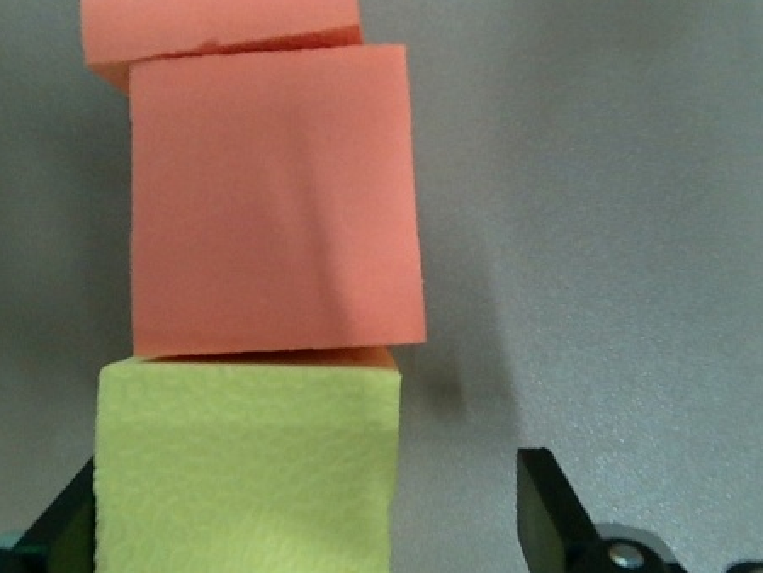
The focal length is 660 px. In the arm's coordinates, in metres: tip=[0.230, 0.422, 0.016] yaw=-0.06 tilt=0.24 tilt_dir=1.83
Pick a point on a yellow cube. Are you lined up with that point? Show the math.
Yellow cube: pixel (247, 493)
Going straight down, the gripper lands at: (326, 463)
Offset right in the picture ≈ -0.009 m
Offset up in the picture ≈ 0.004 m
Picture right, in the arm's axes = (cos(yaw), sin(yaw)) = (cos(-0.06), sin(-0.06)) = (0.998, -0.060)
Picture up, in the arm's axes = (-sin(yaw), cos(yaw)) = (0.060, 0.998)
Move = offset right × picture right + offset up × picture up = -0.009 × (0.998, -0.060) + 0.004 × (0.060, 0.998) = (-0.009, 0.005) m
Target = tip + move = (0.230, 0.422) + (-0.009, 0.005) = (0.221, 0.427) m
Length of the move = √((-0.009)² + 0.005²) = 0.010 m
Lined up (within 0.02 m)? 0.010 < 0.02, so yes
